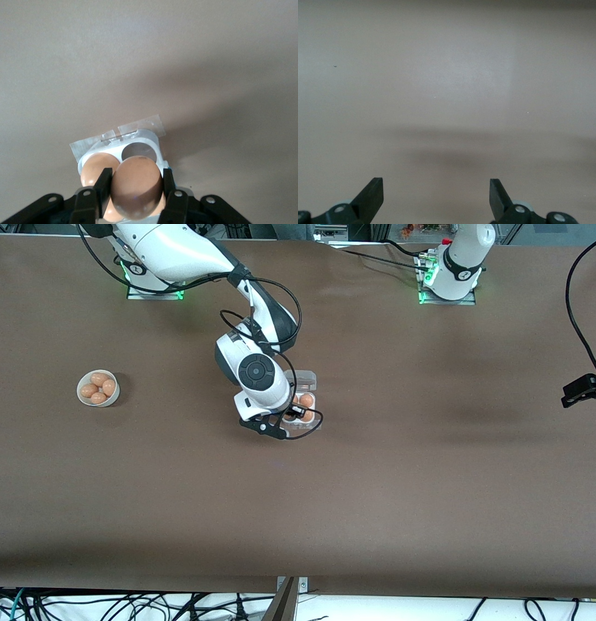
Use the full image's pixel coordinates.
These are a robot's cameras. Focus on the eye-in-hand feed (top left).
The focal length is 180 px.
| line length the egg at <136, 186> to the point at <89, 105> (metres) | 0.133 |
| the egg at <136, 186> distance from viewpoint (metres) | 0.140 |
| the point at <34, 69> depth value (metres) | 0.223 |
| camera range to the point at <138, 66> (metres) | 0.216 |
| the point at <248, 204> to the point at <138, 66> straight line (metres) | 0.249 |
